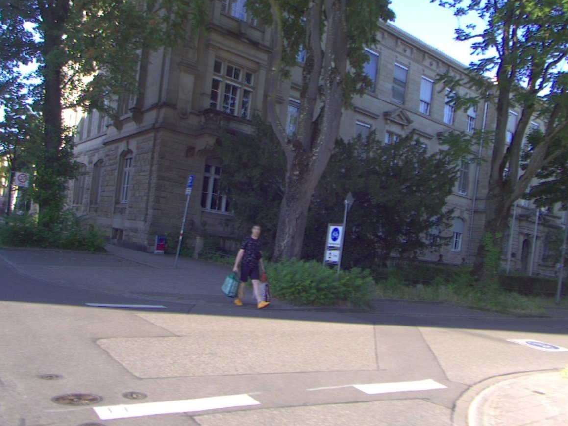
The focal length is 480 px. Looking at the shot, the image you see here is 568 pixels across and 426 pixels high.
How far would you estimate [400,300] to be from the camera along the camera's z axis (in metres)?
16.9

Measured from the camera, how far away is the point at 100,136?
33.9 meters

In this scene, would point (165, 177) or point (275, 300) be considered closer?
point (275, 300)

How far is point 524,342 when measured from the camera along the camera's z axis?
37.0 feet

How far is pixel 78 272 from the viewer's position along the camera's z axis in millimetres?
13514

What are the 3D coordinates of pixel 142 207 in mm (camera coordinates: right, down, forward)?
(-7088, -242, 24198)

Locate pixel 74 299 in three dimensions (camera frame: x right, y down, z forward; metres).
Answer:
(-3.92, 1.56, 8.87)

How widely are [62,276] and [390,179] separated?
12146mm

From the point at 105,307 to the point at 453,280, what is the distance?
16817 mm

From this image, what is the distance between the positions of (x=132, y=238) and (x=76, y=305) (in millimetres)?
17040

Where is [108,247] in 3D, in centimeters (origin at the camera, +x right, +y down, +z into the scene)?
(-915, 172, 2502)

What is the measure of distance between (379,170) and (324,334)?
36.7ft

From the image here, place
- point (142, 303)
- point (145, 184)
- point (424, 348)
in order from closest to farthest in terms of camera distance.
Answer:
point (424, 348)
point (142, 303)
point (145, 184)

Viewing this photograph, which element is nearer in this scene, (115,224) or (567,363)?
(567,363)

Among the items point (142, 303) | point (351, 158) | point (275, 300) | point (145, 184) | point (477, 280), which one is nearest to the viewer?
point (142, 303)

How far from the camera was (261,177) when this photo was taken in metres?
20.1

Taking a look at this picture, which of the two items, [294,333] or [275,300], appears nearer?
[294,333]

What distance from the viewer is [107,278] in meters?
13.1

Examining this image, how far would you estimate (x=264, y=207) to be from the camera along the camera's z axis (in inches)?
820

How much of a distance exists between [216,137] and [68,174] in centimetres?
703

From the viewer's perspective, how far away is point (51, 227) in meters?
19.6

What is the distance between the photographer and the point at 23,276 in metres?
11.6

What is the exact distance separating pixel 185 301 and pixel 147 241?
13.0 m
